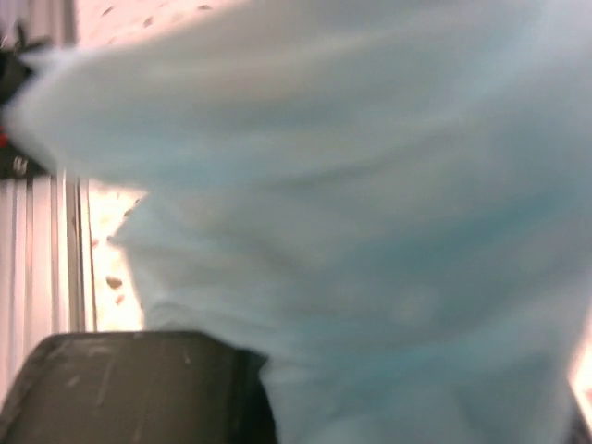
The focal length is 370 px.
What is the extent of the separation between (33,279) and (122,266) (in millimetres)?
101

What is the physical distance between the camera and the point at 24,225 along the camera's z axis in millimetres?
410

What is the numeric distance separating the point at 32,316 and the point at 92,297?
65mm

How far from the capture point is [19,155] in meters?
0.43

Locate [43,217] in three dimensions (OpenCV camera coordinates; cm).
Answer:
(-29.7, -1.1, 41.2)

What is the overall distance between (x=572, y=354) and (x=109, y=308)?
445mm

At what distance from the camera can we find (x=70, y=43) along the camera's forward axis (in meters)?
0.48

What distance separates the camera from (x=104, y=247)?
39.5cm

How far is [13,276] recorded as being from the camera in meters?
0.39

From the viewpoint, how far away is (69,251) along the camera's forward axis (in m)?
0.40

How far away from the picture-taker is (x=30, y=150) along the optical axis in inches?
17.22

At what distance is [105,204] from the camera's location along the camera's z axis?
1.344 ft

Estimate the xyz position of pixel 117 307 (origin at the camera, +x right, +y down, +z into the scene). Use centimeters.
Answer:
(-19.4, 8.3, 37.5)

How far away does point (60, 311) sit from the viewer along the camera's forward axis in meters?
0.38

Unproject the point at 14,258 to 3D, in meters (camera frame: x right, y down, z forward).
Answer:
(-0.320, 0.034, 0.398)

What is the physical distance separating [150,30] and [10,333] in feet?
1.31
